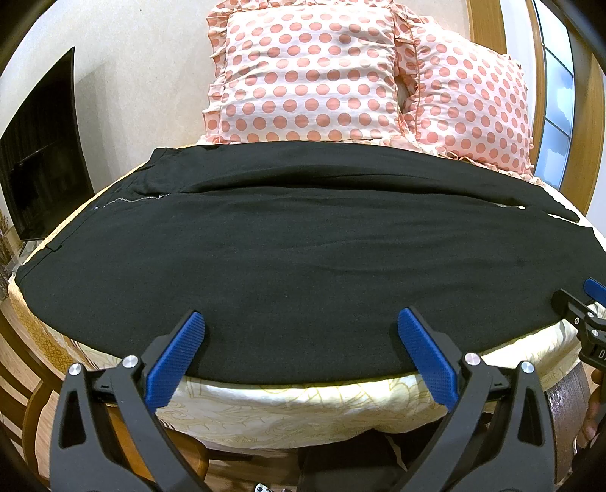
Prompt: How far apart, point to point, are pixel (x=483, y=271) and pixel (x=151, y=273) (centimeters)? Tell me briefly.
Response: Around 25.0 centimeters, point to point.

Prompt: Report the depth value at pixel (x=483, y=271). Report lengths in centimeters. Tell me briefly.
Response: 13.9 centimeters, roughly.

Prompt: Are the camera and pixel (x=329, y=370) more than 4 centimeters apart? True or false?
Response: true

Prompt: Pixel (x=151, y=273) and pixel (x=364, y=389): which is further from the camera? Answer in a sentence.
Response: Pixel (x=151, y=273) is more distant.

Prompt: how far is it pixel (x=239, y=363) to pixel (x=455, y=384)
Report lengths in centimeters. Answer in a sentence.
Response: It comes to 9.1 centimeters.

